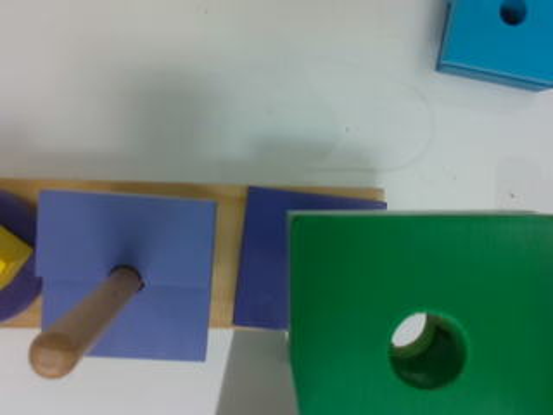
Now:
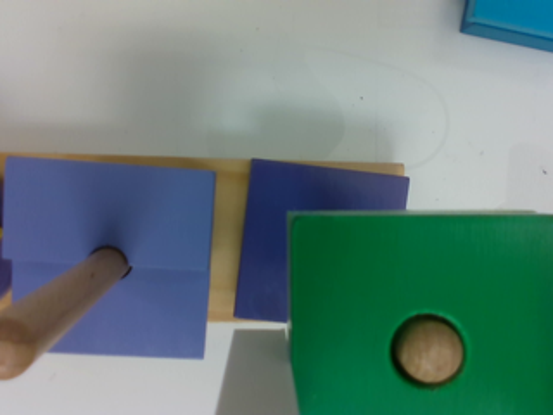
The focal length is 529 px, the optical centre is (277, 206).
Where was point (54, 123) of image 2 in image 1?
[74, 152]
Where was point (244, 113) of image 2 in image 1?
[243, 142]
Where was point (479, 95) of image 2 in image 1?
[453, 127]
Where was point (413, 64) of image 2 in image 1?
[394, 100]
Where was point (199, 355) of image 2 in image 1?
[202, 358]
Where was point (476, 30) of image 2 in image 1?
[449, 70]
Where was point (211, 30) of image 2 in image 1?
[214, 69]
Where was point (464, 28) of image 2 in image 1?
[438, 68]
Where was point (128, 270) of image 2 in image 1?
[141, 285]
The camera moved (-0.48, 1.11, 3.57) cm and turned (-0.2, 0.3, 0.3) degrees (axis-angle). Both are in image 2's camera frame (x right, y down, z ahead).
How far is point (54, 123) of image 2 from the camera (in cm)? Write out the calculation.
Same point in image 1: (74, 152)
Lens distortion: small
Without the rotation = (74, 152) rotated by (0.2, -0.3, -0.3) degrees = (70, 151)
Parallax in y = 151 − 123 = 28 px
Pixels from centre = 151 − 206 = -55 px
Depth = (focal length × move down − pixels from centre × move ahead) / parallax = (529 × 1.11 − (-55) × 3.57) / 28 = (587.19 − (-196.35)) / 28 = 783.54 / 28 = 28.0 cm
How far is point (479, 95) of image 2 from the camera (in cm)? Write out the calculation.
Same point in image 1: (453, 127)
Lens distortion: small
Without the rotation = (453, 127) rotated by (0.2, -0.3, -0.3) degrees = (450, 124)
Parallax in x = 450 − 479 = -29 px
Pixels from centre = 450 − 277 = 173 px
Depth = (focal length × move right − pixels from centre × move ahead) / parallax = (529 × (-0.48) − 173 × 3.57) / (-29) = (-253.92 − 617.61) / (-29) = -871.53 / (-29) = 30.1 cm
